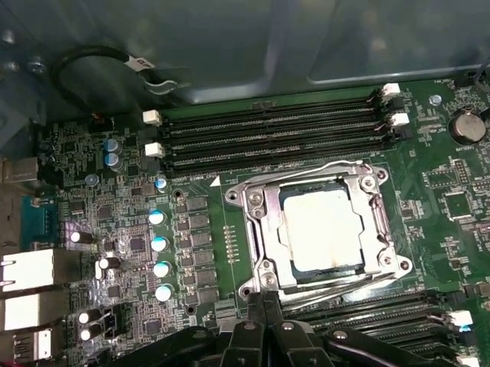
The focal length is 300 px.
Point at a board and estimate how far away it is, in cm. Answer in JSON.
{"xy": [115, 222], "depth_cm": 17.8}
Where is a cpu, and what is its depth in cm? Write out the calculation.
Pixel: (321, 230)
Edges: (317, 192), (331, 268)
Span in pixels = √((331 − 317)² + (268 − 192)²) = 77 px
Physical span ≈ 4.4 cm
Depth = focal length × physical span ÷ span in pixels = 300 × 4.4 ÷ 77 = 17.1 cm
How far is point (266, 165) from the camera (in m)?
0.190
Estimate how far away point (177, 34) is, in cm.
14.3
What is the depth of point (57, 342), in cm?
15.3
